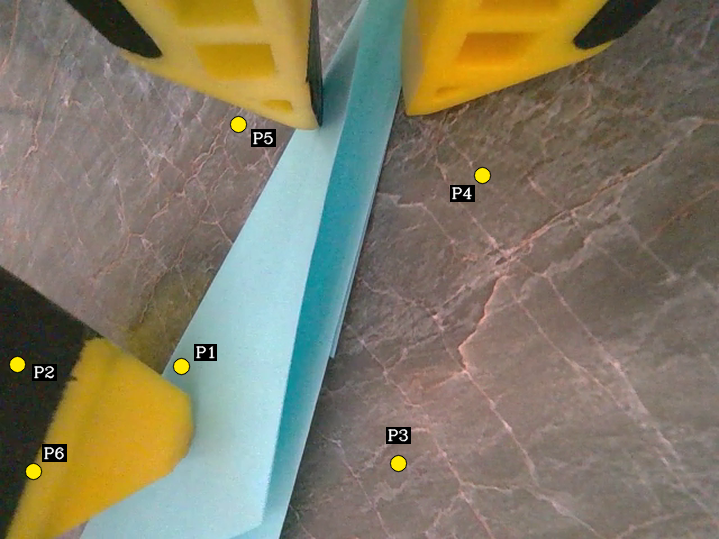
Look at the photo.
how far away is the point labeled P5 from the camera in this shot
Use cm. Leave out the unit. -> 12.5
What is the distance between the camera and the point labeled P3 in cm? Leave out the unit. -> 9.2
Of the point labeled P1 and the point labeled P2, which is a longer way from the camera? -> point labeled P1
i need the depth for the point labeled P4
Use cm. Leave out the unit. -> 8.4
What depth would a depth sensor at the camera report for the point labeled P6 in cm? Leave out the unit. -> 6.9
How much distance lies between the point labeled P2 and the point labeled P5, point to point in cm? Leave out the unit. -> 8.1
